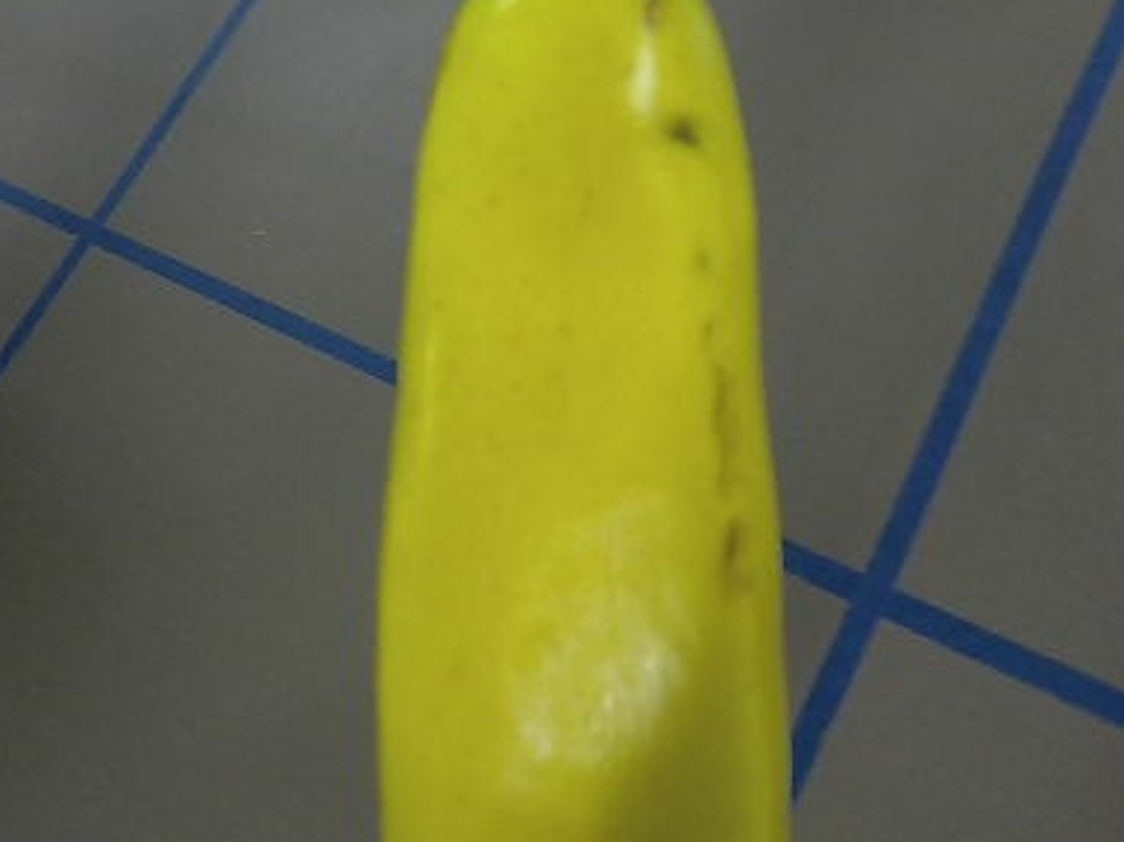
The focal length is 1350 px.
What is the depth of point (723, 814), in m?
0.133
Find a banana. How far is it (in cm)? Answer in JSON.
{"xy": [550, 831], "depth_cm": 13.0}
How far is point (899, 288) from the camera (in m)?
0.471
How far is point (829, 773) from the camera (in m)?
0.405
